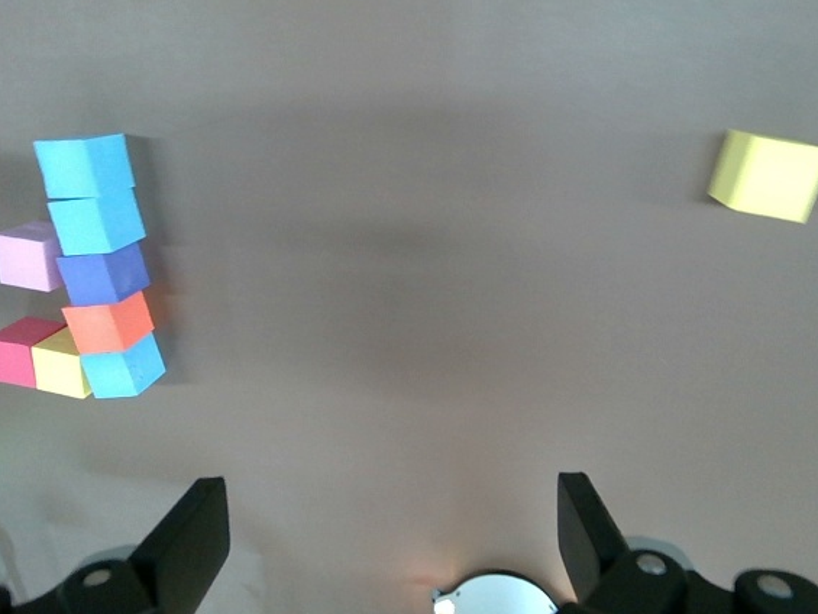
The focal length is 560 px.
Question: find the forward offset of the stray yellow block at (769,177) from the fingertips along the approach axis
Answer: The stray yellow block at (769,177) is 12.3 in ahead.

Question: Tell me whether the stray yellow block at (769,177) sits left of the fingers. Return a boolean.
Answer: false

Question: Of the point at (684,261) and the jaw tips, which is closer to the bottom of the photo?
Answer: The jaw tips are nearer the bottom of the photo than the point at (684,261).

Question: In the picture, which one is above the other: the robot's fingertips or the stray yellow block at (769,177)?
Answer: In the picture, the stray yellow block at (769,177) is above the robot's fingertips.

